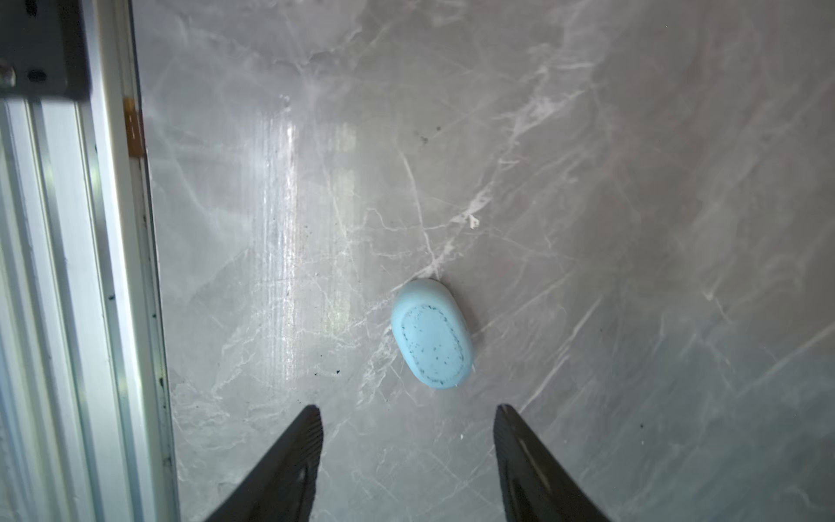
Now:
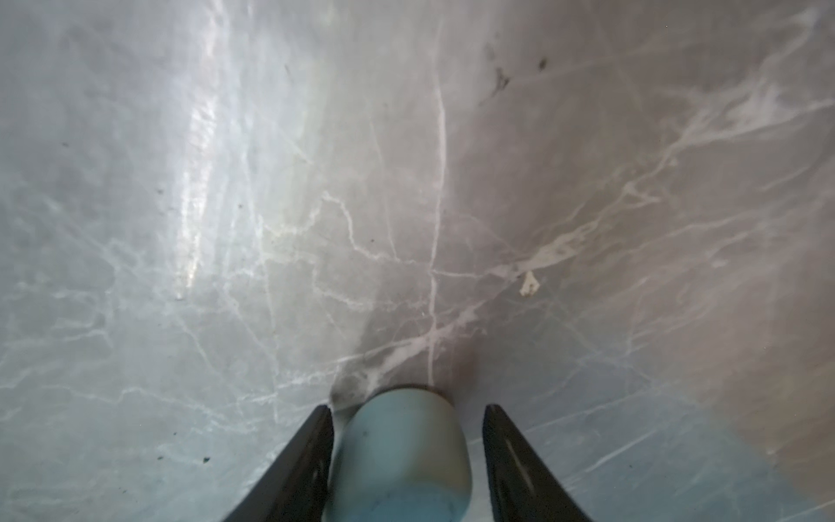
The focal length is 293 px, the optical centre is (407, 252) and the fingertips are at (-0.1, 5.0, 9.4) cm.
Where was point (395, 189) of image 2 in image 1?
[395, 197]
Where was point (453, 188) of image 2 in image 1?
[420, 188]
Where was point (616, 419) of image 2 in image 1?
[567, 295]
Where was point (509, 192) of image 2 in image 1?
[445, 181]
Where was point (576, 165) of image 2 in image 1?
[470, 160]
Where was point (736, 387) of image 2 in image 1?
[639, 251]
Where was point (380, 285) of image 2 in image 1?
[401, 243]
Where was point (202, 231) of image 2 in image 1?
[323, 239]
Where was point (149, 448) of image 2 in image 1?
[310, 368]
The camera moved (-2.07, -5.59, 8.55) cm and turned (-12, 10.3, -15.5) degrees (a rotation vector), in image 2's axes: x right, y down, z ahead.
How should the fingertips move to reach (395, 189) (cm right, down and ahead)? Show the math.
Same point in image 1: (395, 197)
Lens distortion: small
Without the rotation = (395, 197) rotated by (12, -10.3, 15.5) degrees = (365, 120)
Shift in y = 120 - 189 = -69 px
Pixels from centre = 120 - 252 = -132 px
Depth = (focal length · move down - pixels from centre · move ahead) / shift = (293 · (-5.59) - (-132) · 8.55) / (-69) = (-1637.87 - (-1128.6)) / (-69) = -509.27 / (-69) = 7.4 cm
Right of the camera = (x - centre x) · depth / focal length = (395 - 407) · 7.4 / 293 = -0.3 cm
Down from the camera = (y - centre y) · depth / focal length = (189 - 252) · 7.4 / 293 = -1.6 cm
Offset = (right, down, depth) - fingertips = (-0.3, -1.6, 7.4) - (-0.1, 5.0, 9.4) = (-0.2, -6.6, -2.0) cm
Between the fingers? no
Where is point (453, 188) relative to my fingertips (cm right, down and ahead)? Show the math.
Same point in image 1: (420, 188)
Lens distortion: small, but non-square pixels can throw off triangulation
Estimated depth ≈ 7.7 cm
Right of the camera = (x - centre x) · depth / focal length = (453 - 407) · 7.7 / 293 = 1.2 cm
Down from the camera = (y - centre y) · depth / focal length = (188 - 252) · 7.7 / 293 = -1.7 cm
Offset = (right, down, depth) - fingertips = (1.2, -1.7, 7.7) - (-0.1, 5.0, 9.4) = (1.3, -6.7, -1.7) cm
Between the fingers? no
